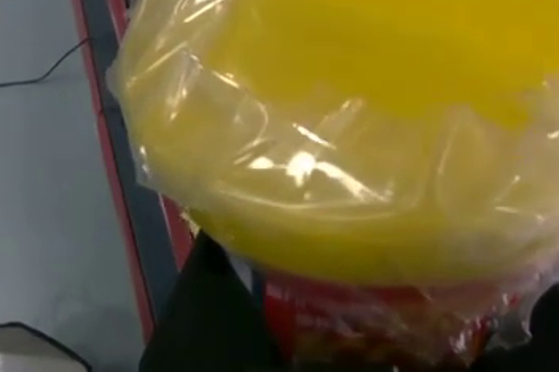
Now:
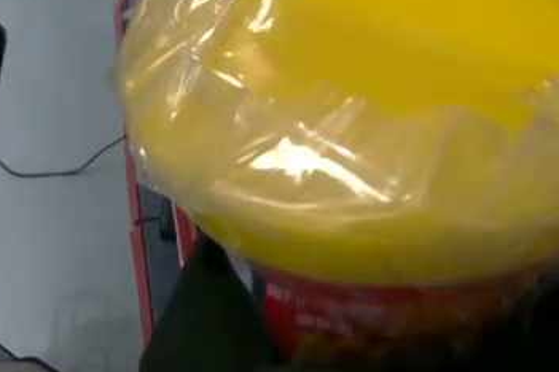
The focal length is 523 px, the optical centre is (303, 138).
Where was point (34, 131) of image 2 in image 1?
out of view
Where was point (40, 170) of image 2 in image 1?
[2, 79]
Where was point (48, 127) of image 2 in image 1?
[5, 42]
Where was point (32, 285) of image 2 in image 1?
[6, 174]
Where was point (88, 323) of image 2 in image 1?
[61, 201]
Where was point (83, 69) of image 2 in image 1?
out of view
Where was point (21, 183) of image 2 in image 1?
out of view
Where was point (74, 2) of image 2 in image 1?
out of view
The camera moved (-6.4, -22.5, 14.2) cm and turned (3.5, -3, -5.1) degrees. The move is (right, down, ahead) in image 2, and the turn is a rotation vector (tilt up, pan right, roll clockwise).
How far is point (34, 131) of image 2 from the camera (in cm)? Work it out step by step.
In image 1: out of view, so can't triangulate
Depth by eye ≈ 137.6 cm
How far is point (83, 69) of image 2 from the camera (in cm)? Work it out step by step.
In image 1: out of view, so can't triangulate
Depth by eye ≈ 152.8 cm
